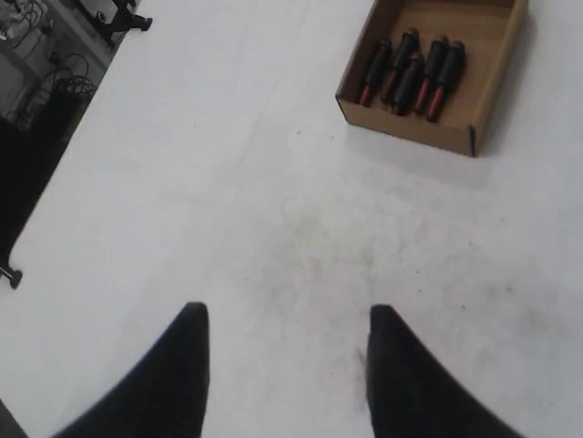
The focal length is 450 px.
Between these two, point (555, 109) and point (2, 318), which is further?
point (2, 318)

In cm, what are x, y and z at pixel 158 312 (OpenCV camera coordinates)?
(-14.4, 11.8, 47.4)

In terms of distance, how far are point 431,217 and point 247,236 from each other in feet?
0.60

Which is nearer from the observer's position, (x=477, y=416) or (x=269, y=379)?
(x=477, y=416)

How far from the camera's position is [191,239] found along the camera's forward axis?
1.622 ft

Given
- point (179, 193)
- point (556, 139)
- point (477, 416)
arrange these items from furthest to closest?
1. point (179, 193)
2. point (556, 139)
3. point (477, 416)

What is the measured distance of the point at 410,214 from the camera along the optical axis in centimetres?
38.8

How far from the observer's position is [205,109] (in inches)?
22.63

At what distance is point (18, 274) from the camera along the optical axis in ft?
1.98

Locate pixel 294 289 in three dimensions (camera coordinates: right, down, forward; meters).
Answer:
(-0.001, 0.082, 0.410)

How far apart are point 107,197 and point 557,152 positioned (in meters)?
0.51

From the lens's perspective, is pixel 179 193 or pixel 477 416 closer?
pixel 477 416

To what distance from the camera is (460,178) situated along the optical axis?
381 mm

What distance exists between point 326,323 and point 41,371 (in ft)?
1.16

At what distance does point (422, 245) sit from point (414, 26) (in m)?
0.23

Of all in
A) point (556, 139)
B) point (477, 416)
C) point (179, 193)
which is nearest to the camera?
point (477, 416)

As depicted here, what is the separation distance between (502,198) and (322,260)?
0.16m

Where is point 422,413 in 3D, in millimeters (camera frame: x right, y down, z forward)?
(22, 38, 80)

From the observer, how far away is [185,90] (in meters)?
0.61

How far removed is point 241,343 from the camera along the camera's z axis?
1.357ft

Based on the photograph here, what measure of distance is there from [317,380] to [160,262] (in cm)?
22.8

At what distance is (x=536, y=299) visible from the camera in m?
0.32

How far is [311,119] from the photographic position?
485mm
